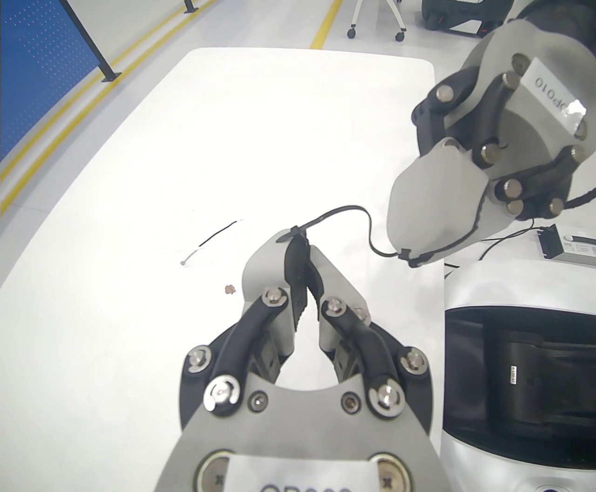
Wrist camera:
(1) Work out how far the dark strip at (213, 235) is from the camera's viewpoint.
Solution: 30.0 cm
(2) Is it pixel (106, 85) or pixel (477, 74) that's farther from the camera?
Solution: Pixel (106, 85)
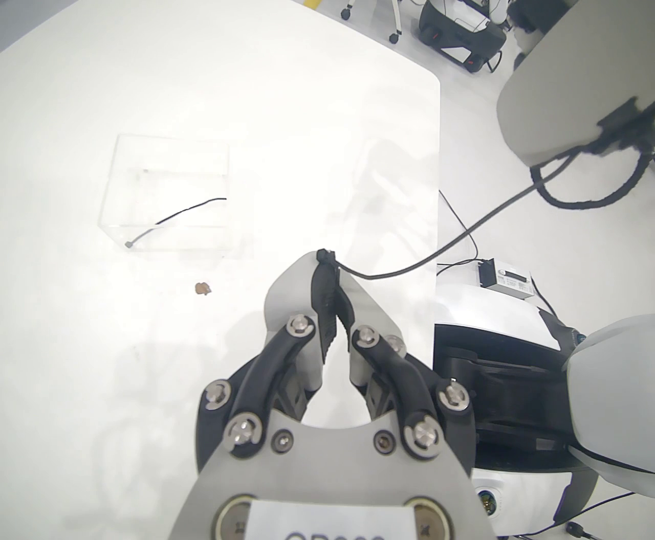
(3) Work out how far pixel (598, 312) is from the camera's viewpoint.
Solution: 139.5 cm
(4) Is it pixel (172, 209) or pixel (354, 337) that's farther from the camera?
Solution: Pixel (172, 209)
